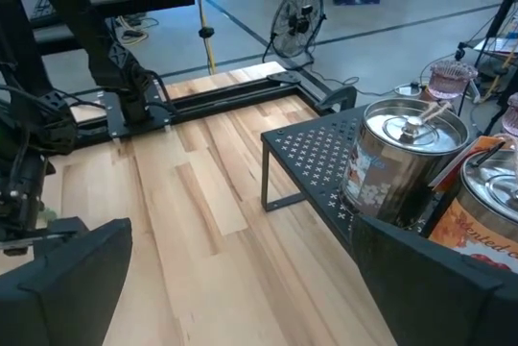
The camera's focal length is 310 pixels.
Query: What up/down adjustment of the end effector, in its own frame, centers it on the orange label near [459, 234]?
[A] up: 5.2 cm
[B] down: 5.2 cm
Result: [B]
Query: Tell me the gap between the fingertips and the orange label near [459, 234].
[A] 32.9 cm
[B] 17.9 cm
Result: [B]
